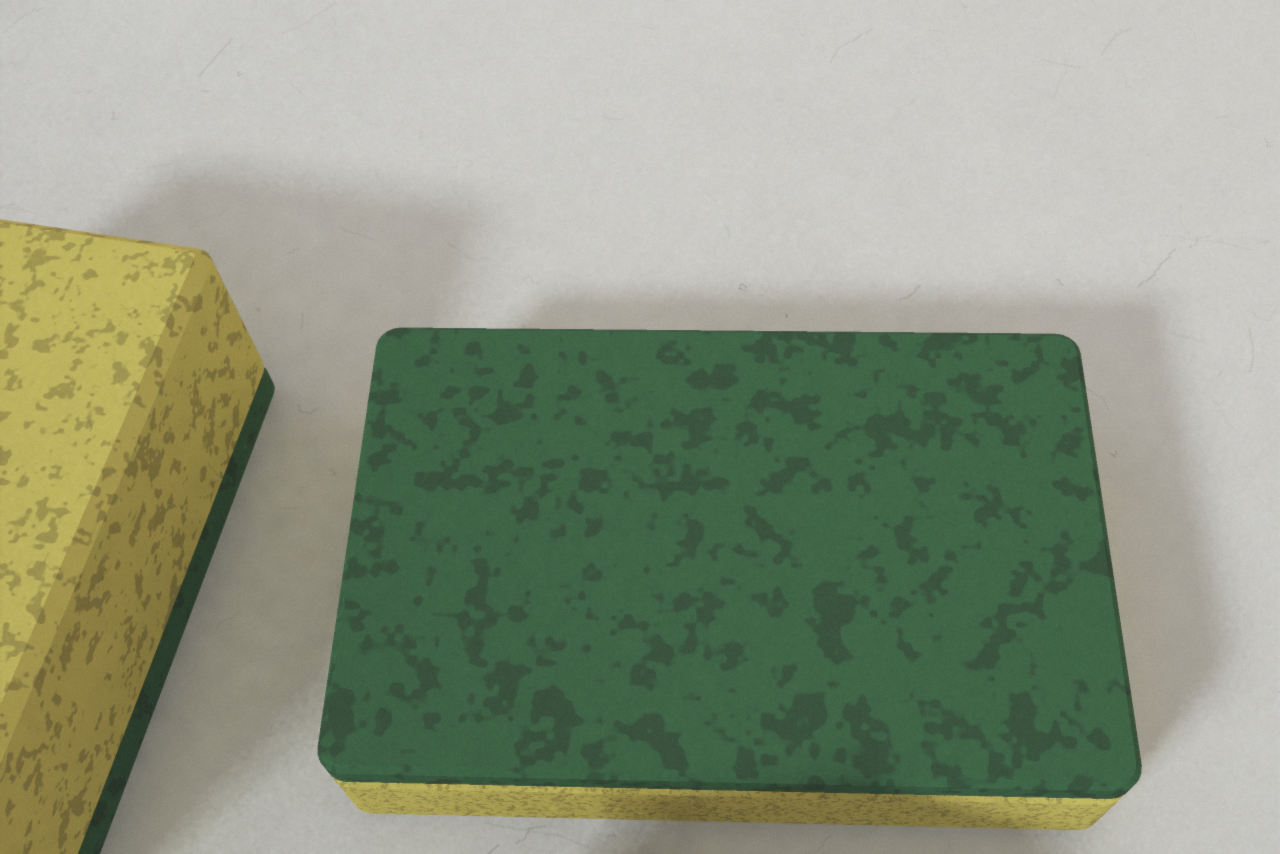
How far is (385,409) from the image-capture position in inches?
8.33

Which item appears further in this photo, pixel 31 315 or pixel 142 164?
pixel 142 164

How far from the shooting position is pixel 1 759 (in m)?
0.173

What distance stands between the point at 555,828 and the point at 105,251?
4.28 inches

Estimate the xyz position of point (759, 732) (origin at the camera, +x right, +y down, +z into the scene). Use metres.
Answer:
(0.016, 0.041, 0.185)

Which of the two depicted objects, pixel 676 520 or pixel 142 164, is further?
pixel 142 164

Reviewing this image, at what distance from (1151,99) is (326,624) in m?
0.183

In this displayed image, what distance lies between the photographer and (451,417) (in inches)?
8.29

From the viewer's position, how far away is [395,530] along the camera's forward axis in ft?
0.662

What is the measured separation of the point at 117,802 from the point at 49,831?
0.062 ft

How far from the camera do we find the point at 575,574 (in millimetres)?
197

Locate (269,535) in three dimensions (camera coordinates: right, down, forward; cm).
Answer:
(-6.1, 1.8, 22.9)

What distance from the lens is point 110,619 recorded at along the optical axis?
7.68 inches

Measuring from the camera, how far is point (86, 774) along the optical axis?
19.5 cm

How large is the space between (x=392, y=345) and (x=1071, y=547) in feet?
0.348

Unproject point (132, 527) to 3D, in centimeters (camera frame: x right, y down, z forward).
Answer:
(-7.2, 1.4, 19.7)

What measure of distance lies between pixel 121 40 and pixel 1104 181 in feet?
0.647

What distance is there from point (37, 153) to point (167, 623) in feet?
0.359

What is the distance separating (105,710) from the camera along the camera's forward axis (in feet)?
0.649

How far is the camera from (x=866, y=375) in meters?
0.212
